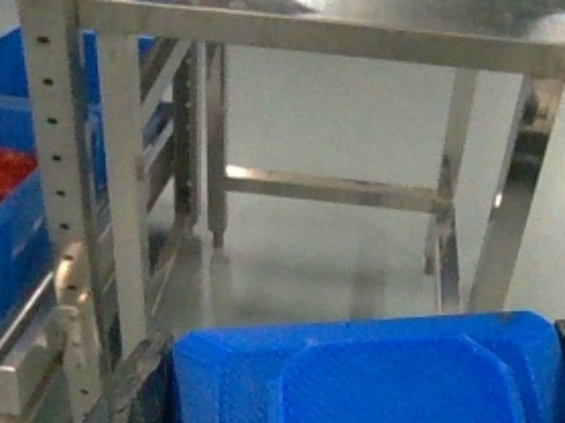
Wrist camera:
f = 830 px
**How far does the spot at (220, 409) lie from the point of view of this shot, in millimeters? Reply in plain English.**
The z-distance from the camera to the spot at (220, 409) is 84 millimeters.

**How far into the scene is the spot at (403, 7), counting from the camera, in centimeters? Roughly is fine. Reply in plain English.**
From the viewpoint of this photo, the spot at (403, 7) is 90 centimeters away.

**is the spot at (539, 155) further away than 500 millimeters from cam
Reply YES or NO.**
YES

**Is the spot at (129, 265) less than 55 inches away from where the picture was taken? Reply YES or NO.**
YES

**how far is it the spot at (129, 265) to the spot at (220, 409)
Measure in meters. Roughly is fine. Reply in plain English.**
A straight line from the spot at (129, 265) to the spot at (220, 409) would be 1.04 meters long.

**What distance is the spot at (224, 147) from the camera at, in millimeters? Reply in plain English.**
The camera sees the spot at (224, 147) at a depth of 1658 millimeters.

